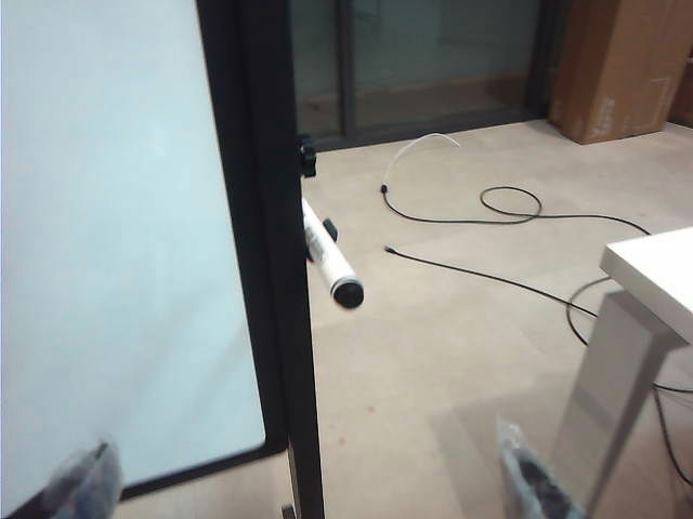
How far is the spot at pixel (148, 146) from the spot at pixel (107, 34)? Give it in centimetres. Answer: 4.8 cm
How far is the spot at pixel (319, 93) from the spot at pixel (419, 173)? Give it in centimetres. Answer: 59.5 cm
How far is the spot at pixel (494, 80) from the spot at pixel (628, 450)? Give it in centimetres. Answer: 199.0 cm
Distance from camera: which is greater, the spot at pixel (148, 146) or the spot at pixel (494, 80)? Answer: the spot at pixel (494, 80)
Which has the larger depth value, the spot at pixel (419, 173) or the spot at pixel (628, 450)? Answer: the spot at pixel (419, 173)
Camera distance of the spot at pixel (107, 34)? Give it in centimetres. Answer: 19.8 cm
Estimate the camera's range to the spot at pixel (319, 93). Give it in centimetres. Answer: 228.9 cm
